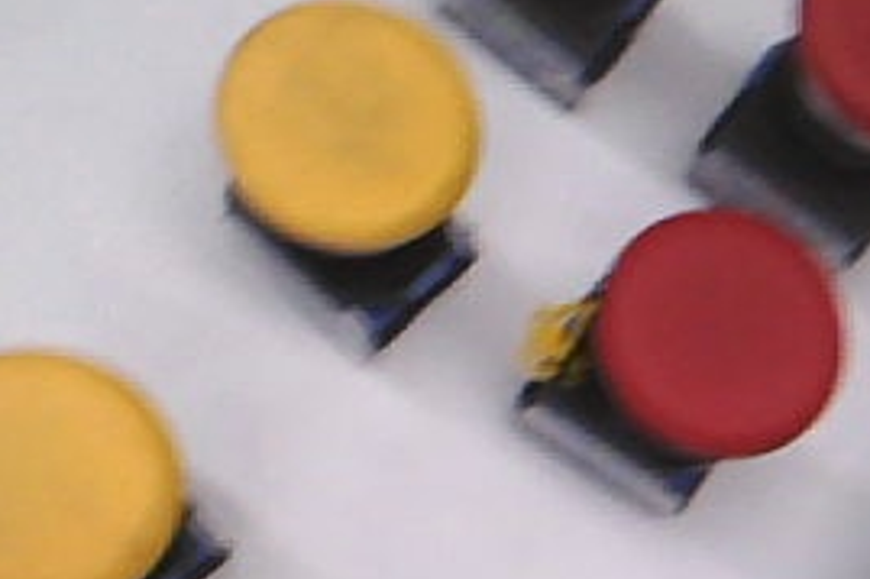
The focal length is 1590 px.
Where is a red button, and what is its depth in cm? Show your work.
Pixel: (716, 338)
Edge pixels: (608, 279), (833, 391)
Size in pixels = √((833 - 608)² + (391 - 279)²) = 251 px
Real size ≈ 3.7 cm
Distance from the camera = focal length · real size / size in pixels = 1590 · 3.7 / 251 = 23.4 cm
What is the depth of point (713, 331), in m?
0.233
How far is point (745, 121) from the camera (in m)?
0.283
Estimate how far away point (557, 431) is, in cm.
28.3
